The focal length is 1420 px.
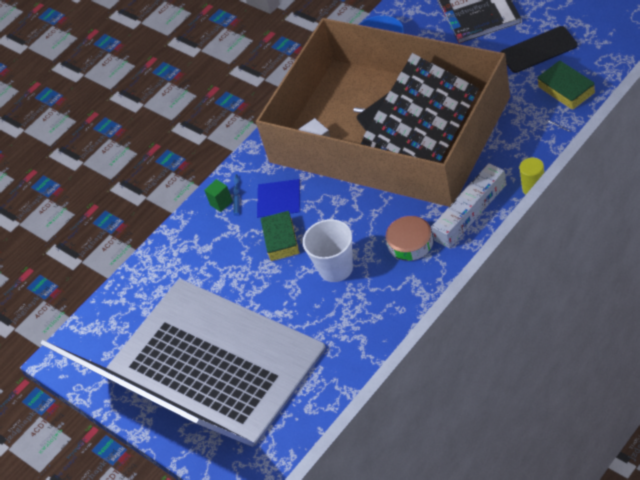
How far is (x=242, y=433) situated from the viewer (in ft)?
8.00

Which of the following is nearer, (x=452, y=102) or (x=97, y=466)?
(x=452, y=102)

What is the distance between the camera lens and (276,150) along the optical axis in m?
2.79

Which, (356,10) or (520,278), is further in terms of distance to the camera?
(356,10)

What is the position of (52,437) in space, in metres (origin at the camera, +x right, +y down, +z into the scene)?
(-0.664, 0.490, 3.517)

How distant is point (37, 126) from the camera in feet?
13.88

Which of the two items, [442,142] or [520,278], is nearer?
[520,278]

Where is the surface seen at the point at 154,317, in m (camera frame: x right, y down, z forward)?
(-0.308, 0.144, 2.634)

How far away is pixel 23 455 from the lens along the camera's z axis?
3.50 m

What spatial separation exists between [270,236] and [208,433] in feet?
1.36

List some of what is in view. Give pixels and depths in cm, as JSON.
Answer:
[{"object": "sponge", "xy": [566, 84], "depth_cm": 277.7}]

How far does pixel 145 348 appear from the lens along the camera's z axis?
2.59 meters

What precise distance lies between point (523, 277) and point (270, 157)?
26.40 inches

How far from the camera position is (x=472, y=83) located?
2.84 metres

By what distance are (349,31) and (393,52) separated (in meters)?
0.10

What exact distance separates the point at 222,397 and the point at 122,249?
1440 millimetres

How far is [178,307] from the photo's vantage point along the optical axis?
263.8cm

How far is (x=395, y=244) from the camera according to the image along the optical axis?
2.60m
